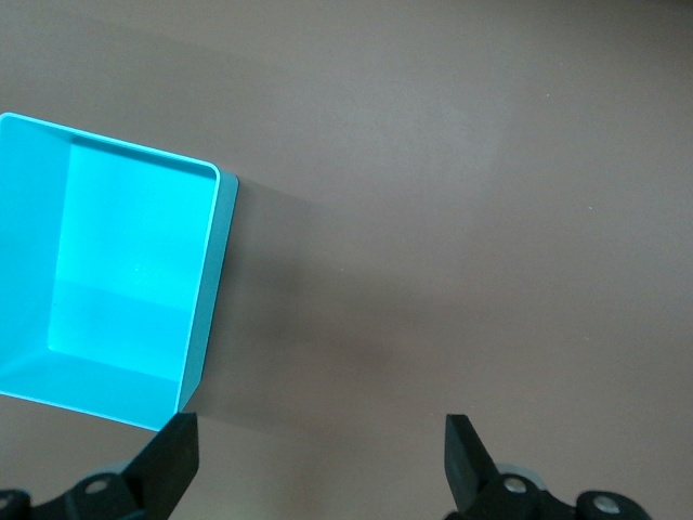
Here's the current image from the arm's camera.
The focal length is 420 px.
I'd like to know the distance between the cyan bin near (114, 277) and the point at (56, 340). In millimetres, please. 127 millimetres
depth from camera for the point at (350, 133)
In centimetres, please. 52.9 centimetres
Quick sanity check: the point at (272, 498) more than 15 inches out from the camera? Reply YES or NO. YES
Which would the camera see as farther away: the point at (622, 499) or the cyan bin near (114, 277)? the cyan bin near (114, 277)
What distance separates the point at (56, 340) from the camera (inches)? 23.0 inches
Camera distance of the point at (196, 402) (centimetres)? 59.8 centimetres
